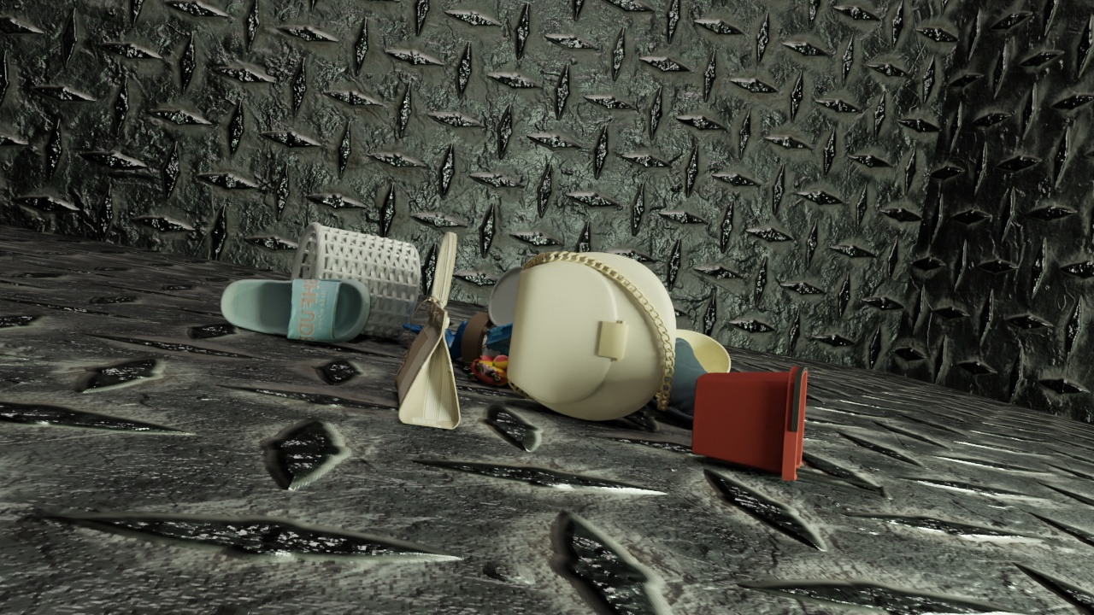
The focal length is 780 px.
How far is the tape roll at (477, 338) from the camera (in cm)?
125.0
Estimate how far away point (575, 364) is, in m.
1.151
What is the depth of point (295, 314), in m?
1.196
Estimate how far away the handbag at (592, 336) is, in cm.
101.0
